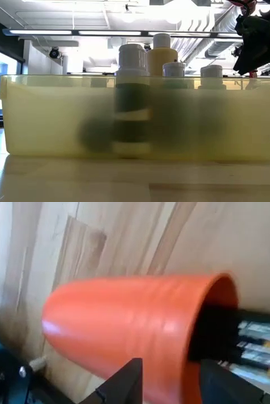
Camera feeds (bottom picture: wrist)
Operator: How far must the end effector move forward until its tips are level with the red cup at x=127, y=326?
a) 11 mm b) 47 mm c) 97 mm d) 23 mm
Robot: d)
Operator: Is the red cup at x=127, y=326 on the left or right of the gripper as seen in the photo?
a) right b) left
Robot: b)
